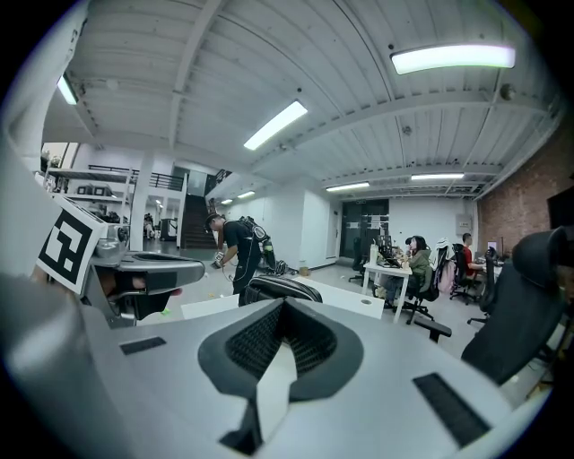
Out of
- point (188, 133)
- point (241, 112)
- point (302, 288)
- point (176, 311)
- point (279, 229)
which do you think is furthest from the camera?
point (279, 229)

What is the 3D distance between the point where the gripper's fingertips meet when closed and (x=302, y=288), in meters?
0.261

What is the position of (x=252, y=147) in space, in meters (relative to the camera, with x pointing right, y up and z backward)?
(-0.548, 1.393, -1.948)

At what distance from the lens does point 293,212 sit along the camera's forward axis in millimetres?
3831

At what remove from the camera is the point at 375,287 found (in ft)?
6.405

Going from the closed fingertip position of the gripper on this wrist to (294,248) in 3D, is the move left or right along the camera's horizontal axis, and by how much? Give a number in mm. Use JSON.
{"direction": "right", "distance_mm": 239}

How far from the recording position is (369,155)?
7.783 feet

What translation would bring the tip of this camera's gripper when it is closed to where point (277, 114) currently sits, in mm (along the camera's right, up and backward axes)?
(-93, 1428, -1159)

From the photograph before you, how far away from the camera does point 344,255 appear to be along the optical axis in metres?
4.974

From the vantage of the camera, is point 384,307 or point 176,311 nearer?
point 176,311

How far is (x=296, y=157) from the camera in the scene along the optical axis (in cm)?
287.9

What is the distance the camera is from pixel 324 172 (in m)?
3.502

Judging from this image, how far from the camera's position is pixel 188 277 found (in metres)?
0.140

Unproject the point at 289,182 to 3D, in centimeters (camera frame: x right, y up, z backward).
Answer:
(9.2, 157.0, -403.3)

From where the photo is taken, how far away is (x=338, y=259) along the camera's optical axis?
5.222 meters

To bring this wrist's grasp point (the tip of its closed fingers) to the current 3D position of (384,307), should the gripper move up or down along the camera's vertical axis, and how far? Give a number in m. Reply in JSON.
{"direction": "down", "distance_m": 1.173}

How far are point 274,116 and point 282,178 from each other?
288.5 centimetres

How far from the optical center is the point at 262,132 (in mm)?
1584

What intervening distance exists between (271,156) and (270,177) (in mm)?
1340

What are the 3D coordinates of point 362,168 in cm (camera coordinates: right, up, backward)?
(193.2, 162.2, -296.3)

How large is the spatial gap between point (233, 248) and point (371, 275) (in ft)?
11.119

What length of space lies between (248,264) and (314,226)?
2816 mm

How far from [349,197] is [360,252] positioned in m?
2.344

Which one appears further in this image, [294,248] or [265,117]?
[294,248]

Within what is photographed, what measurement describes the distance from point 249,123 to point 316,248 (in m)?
3.563

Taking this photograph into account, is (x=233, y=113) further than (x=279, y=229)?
No

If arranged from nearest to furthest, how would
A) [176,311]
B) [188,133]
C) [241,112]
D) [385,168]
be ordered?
[176,311] < [241,112] < [188,133] < [385,168]
